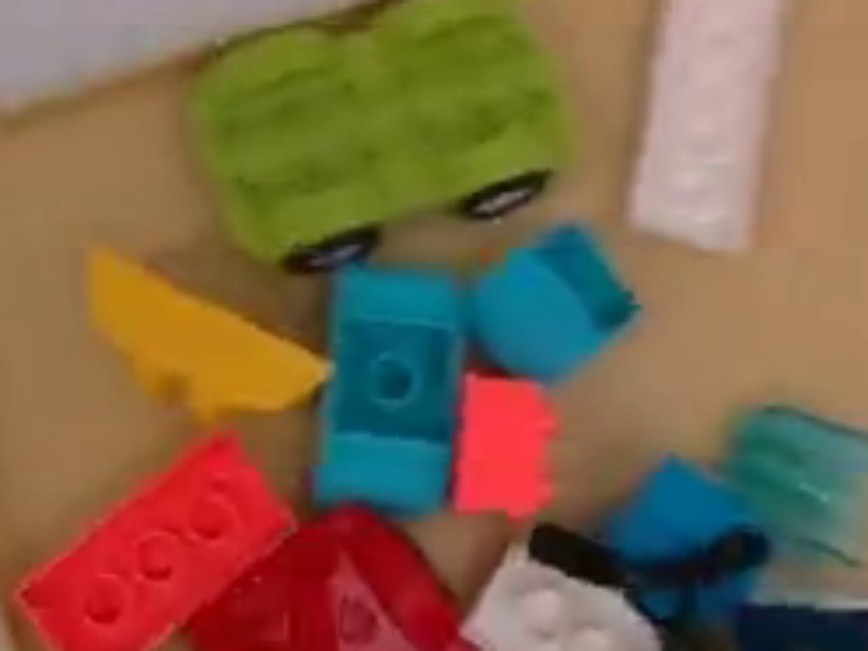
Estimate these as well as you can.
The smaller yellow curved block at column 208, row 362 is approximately 26 millimetres in width.
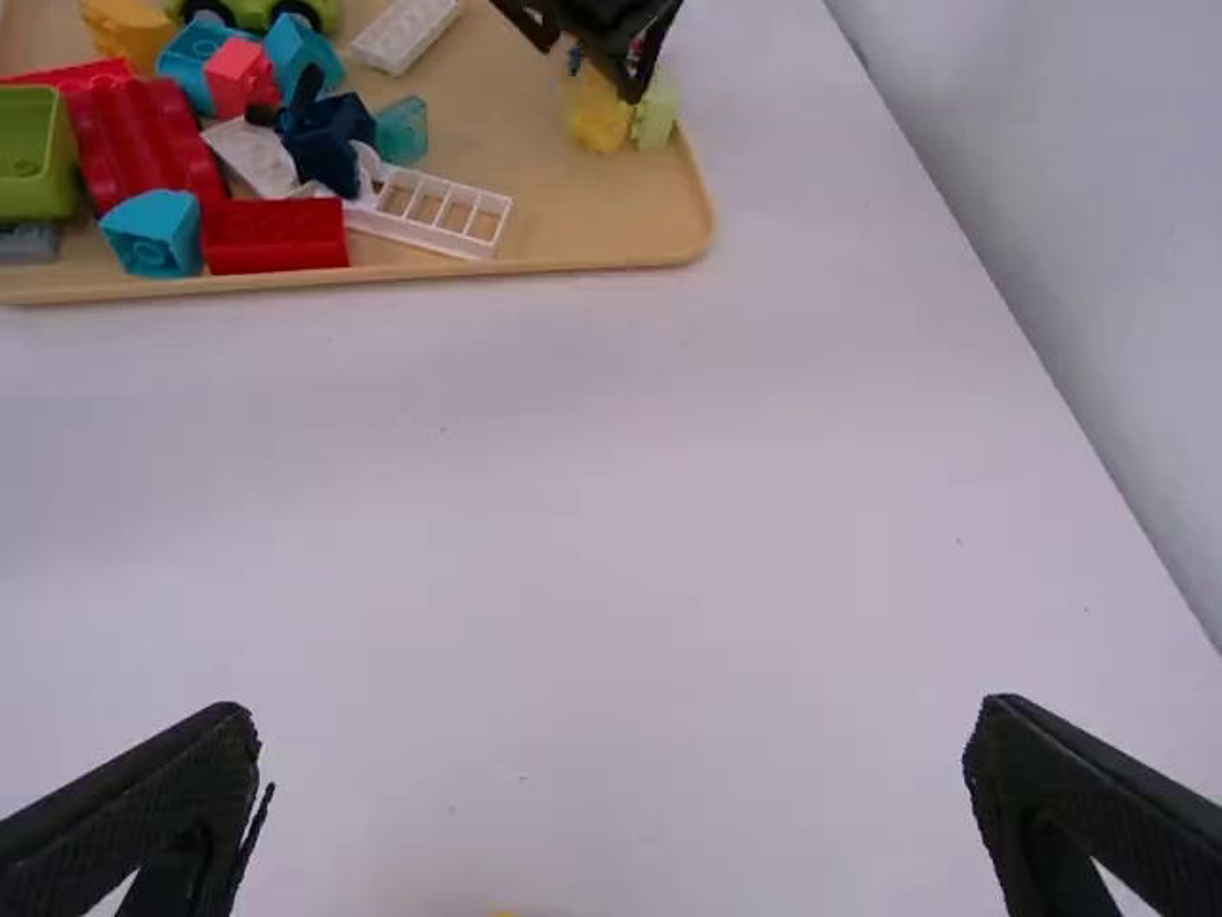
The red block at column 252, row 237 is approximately 34 millimetres in width.
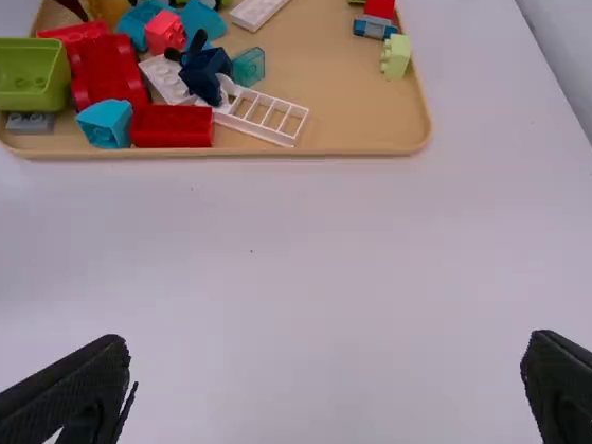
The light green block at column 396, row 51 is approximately 29 millimetres in width.
